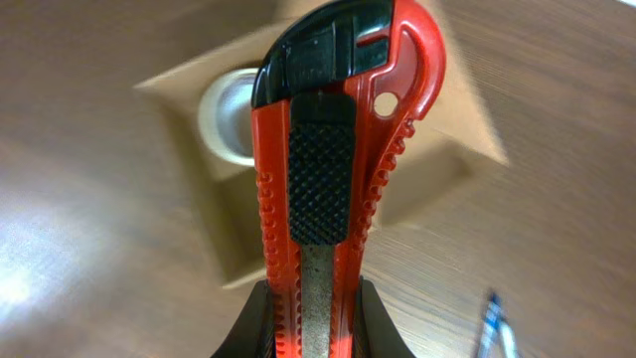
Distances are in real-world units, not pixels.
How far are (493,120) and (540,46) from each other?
0.334 feet

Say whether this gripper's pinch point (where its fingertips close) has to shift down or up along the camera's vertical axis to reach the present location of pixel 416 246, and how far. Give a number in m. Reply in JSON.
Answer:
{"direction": "down", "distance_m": 0.042}

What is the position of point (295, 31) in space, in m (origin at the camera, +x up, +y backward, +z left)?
(0.029, -0.064, 0.004)

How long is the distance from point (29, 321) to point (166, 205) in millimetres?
212

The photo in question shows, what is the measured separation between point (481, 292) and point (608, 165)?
20.2 cm

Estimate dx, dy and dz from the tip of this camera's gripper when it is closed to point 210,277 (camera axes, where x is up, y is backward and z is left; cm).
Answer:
(-8.0, -27.5, 12.1)

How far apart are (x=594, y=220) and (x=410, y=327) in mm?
237

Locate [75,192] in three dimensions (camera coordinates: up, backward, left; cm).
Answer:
(-1.7, -38.0, 28.6)

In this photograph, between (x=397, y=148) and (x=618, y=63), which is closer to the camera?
(x=397, y=148)

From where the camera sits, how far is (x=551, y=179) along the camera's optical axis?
0.359m

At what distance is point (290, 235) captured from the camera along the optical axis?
7.6 cm

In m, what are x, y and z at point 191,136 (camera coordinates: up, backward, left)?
(0.047, -0.369, 0.142)

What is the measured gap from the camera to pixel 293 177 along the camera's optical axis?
71mm

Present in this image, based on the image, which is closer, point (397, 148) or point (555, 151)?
point (397, 148)

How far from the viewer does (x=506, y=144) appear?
0.363 m

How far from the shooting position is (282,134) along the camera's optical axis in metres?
0.070

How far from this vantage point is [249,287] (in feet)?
1.209

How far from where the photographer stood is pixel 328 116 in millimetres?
67

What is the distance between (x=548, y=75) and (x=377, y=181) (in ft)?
1.317

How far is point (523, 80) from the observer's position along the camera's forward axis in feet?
1.198

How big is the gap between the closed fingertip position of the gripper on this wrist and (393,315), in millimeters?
304

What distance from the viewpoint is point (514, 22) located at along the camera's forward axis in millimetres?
368

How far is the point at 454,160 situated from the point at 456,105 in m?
0.069

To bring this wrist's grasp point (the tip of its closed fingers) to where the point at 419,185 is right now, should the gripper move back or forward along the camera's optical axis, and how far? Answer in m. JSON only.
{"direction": "forward", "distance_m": 0.270}
